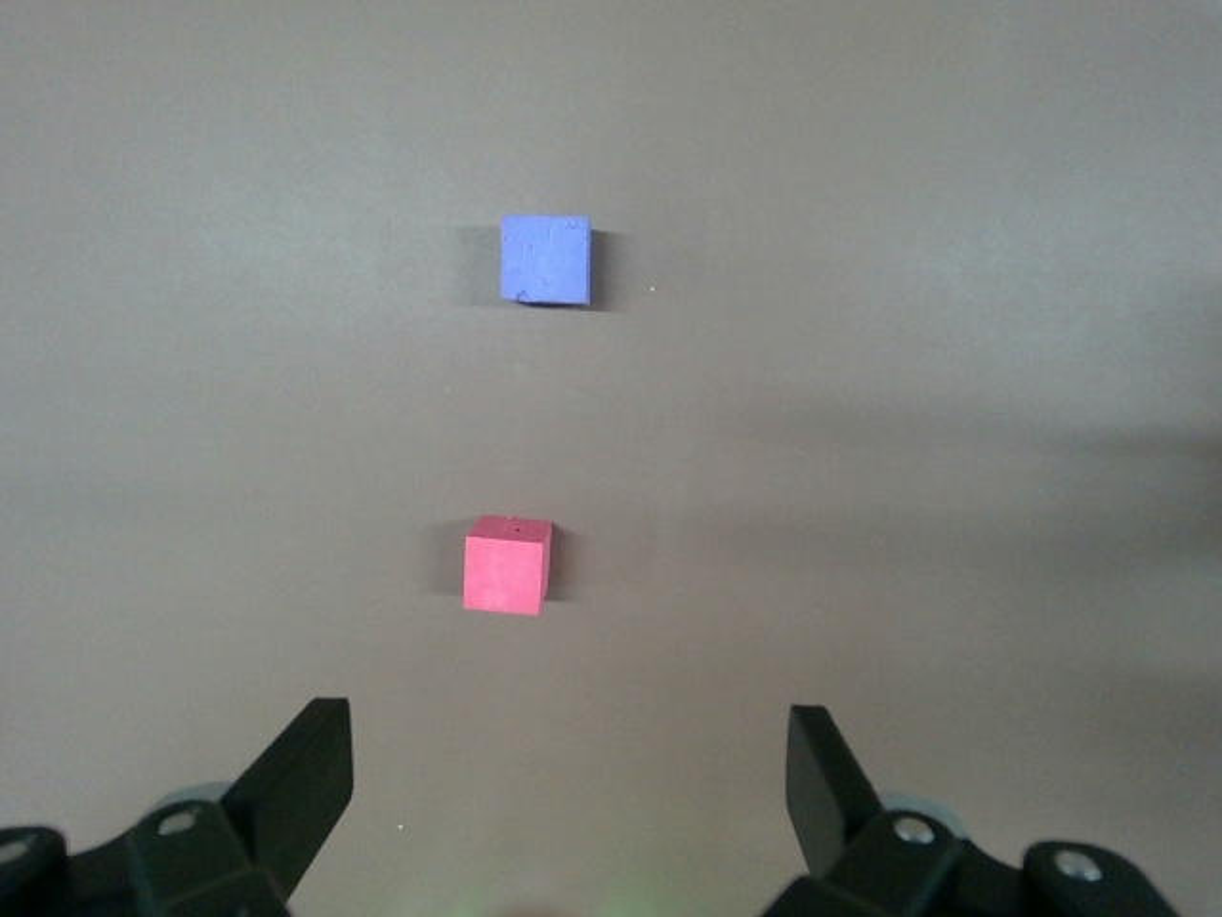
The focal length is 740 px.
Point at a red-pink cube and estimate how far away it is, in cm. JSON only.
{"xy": [510, 566], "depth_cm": 57.0}
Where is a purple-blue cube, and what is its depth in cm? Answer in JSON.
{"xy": [545, 260], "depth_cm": 52.4}
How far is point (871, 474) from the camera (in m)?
0.609
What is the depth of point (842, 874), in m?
0.096
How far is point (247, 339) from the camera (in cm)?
59.4
